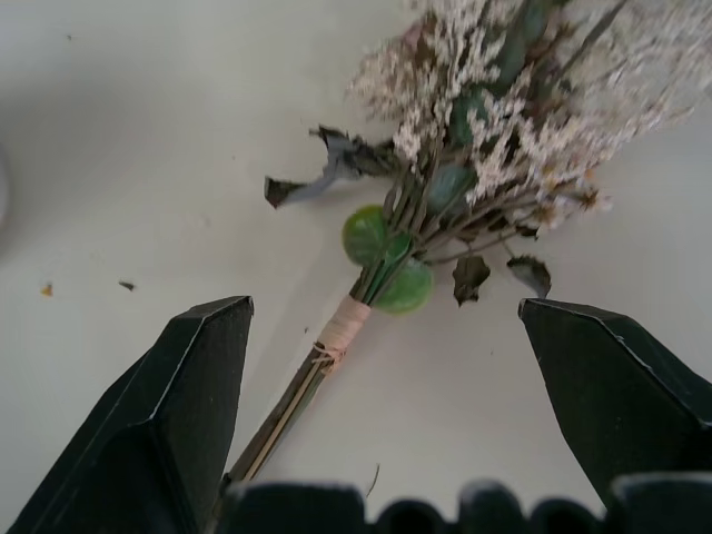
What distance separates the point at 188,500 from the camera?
65 millimetres

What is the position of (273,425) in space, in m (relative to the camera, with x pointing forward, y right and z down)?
(0.176, -0.031, 0.064)

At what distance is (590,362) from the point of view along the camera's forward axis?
7.8 centimetres

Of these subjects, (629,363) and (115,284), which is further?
(115,284)

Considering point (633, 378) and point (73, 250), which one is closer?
point (633, 378)

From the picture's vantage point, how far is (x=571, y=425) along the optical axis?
84 mm

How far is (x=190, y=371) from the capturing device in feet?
0.22

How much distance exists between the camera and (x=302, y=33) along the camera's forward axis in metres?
0.23

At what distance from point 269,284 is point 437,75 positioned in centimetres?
11.4

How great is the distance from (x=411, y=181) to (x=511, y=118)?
0.139 feet

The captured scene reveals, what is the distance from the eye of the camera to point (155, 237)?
203mm

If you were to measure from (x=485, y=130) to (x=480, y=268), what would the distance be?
0.06m

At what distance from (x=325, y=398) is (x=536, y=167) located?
0.13 metres

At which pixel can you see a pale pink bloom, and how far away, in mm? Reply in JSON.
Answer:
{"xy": [490, 146], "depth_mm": 166}

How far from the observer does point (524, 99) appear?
6.37 inches

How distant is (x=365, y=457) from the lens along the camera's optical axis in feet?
0.63

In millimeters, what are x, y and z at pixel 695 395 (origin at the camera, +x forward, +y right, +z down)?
(62, 48, 18)
